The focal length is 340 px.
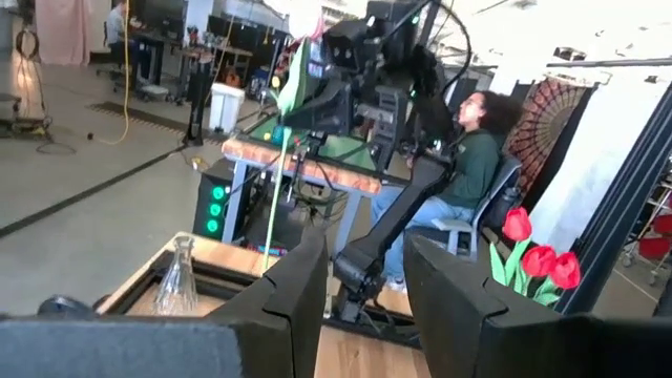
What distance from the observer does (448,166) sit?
656 millimetres

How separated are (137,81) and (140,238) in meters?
4.125

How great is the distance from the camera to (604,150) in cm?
237.8

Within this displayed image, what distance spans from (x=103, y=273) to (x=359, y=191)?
142.6 centimetres

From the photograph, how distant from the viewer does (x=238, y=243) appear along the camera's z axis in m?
1.733

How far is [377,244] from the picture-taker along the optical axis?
636 mm

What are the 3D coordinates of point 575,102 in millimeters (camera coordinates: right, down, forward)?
(2111, -796, 2989)

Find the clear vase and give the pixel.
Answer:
(176, 278)

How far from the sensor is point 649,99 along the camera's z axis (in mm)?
2150

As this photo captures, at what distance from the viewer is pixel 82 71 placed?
5.383m

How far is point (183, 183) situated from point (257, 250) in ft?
5.788

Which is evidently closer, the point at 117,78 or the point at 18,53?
the point at 18,53

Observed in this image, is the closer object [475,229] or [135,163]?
[475,229]

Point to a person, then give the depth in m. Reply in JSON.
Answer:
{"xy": [473, 167], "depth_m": 1.956}

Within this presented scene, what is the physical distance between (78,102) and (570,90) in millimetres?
5563

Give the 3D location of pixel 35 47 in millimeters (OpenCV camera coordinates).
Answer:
(-3140, -1495, 3494)

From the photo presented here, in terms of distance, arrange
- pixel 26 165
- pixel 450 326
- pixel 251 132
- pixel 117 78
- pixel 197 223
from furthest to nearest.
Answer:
pixel 117 78 → pixel 26 165 → pixel 197 223 → pixel 251 132 → pixel 450 326

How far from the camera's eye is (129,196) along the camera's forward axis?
2592 millimetres

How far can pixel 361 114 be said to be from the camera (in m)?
0.374
